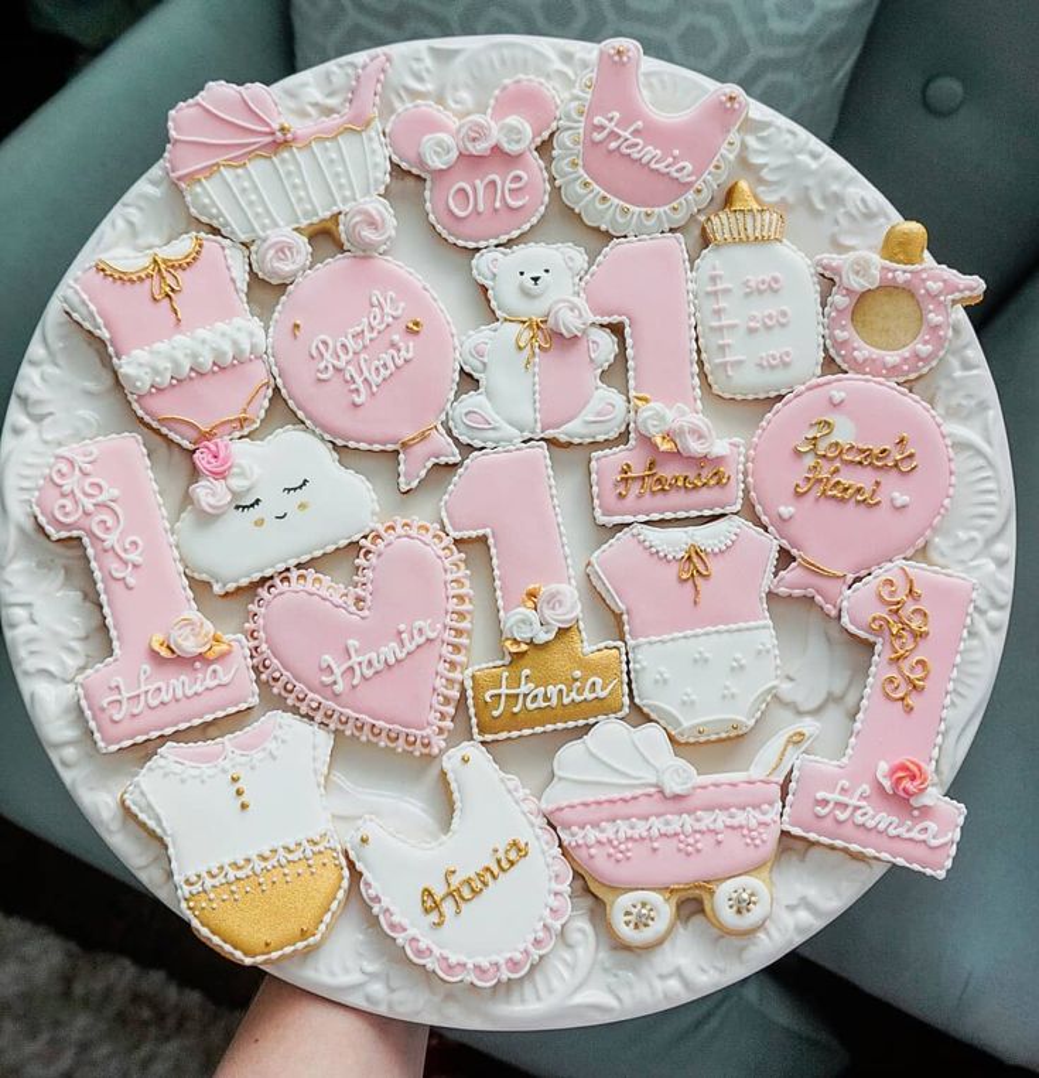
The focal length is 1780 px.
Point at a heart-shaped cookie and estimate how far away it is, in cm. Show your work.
Position in the image: (371, 638)
Opposite edges: (269, 684), (470, 593)
Size in pixels = √((470 - 269)² + (684 - 593)²) = 221 px
Physical size ≈ 6.7 cm
Depth = focal length · physical size / size in pixels = 1780 · 6.7 / 221 = 54.0 cm
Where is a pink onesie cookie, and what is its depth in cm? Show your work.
Position in the image: (180, 334)
Opposite edges: (120, 252), (245, 433)
Size in pixels = √((245 - 120)² + (433 - 252)²) = 220 px
Physical size ≈ 6.7 cm
Depth = focal length · physical size / size in pixels = 1780 · 6.7 / 220 = 54.2 cm
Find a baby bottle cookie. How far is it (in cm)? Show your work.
Position in the image: (755, 302)
Opposite edges: (738, 180), (769, 395)
Size in pixels = √((769 - 738)² + (395 - 180)²) = 217 px
Physical size ≈ 6.8 cm
Depth = focal length · physical size / size in pixels = 1780 · 6.8 / 217 = 55.8 cm
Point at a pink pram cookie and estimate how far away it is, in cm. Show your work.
Position in the image: (669, 829)
Opposite edges: (542, 798), (773, 852)
Size in pixels = √((773 - 542)² + (852 - 798)²) = 237 px
Physical size ≈ 7.1 cm
Depth = focal length · physical size / size in pixels = 1780 · 7.1 / 237 = 53.3 cm
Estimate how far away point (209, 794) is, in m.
0.53
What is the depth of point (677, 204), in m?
0.56
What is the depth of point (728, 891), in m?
0.53
